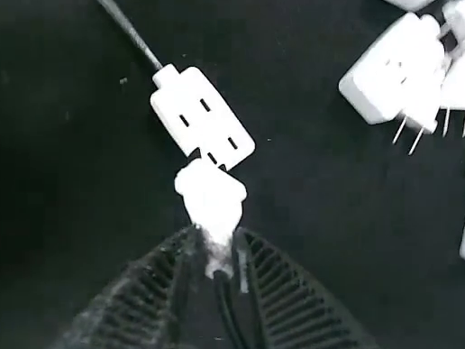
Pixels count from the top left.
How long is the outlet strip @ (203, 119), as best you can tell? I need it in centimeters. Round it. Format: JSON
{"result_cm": 6}

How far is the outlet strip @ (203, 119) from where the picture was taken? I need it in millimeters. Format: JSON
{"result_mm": 191}

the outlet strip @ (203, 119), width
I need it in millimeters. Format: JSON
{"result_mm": 30}

